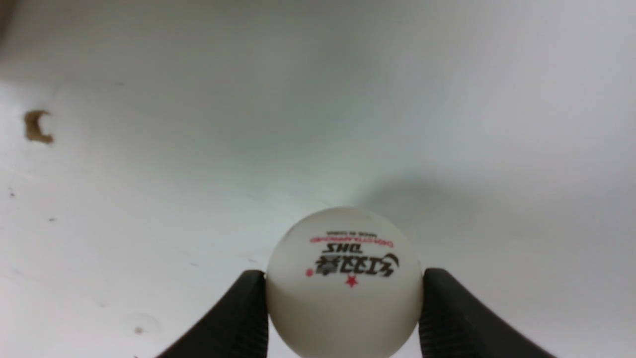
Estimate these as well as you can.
**Question:** Looking at this photo, what's the depth of the spot at pixel (438, 130)? [cm]
**Answer:** around 13.9 centimetres

**Question:** Report the depth value at the spot at pixel (44, 310). [cm]
**Answer:** around 14.7 centimetres

**Question:** Tell me how far it is between the spot at pixel (39, 276) and the spot at pixel (48, 54). [cm]
**Answer:** around 6.9 centimetres

**Question:** Camera distance of the spot at pixel (48, 54)? [cm]
**Answer:** around 12.2 centimetres

**Question:** For the log: distance between the spot at pixel (438, 130) and the spot at pixel (337, 39)? [cm]
**Answer:** around 4.1 centimetres

**Question:** From the camera, how far is the spot at pixel (337, 39)? [cm]
**Answer:** around 12.7 centimetres

**Question:** dist the spot at pixel (163, 116) to the spot at pixel (567, 115)? [cm]
**Answer:** around 12.2 centimetres

